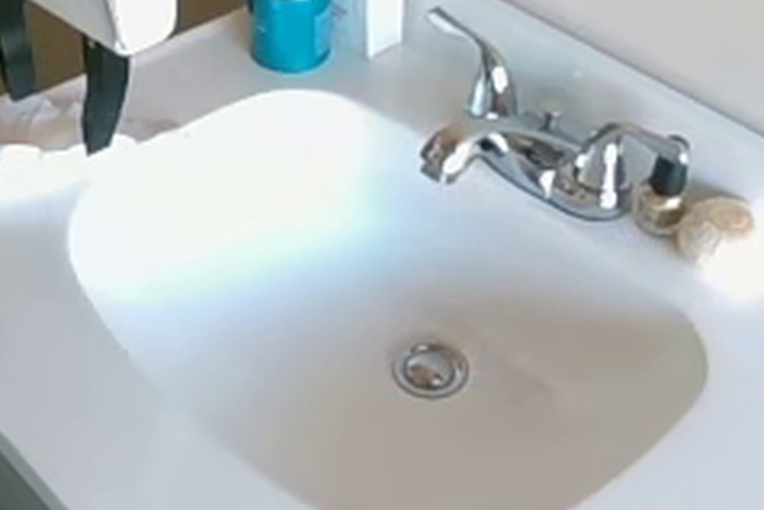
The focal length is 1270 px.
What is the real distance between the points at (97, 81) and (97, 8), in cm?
6.2
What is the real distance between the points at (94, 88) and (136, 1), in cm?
8.8
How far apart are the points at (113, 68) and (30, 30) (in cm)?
10.0
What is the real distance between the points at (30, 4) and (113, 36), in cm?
13.7
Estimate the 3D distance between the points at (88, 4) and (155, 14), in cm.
4.1
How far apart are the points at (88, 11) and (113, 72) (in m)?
0.055
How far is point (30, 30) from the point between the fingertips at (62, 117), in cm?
6.1
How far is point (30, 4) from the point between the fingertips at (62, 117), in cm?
7.6
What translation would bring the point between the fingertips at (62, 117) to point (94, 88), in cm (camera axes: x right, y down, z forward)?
3.6, -1.9, -6.5
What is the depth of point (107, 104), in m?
0.784
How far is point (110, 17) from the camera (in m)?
0.713
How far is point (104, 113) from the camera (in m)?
0.787
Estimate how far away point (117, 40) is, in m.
0.717
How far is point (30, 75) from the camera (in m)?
0.851
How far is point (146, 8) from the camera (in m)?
0.712
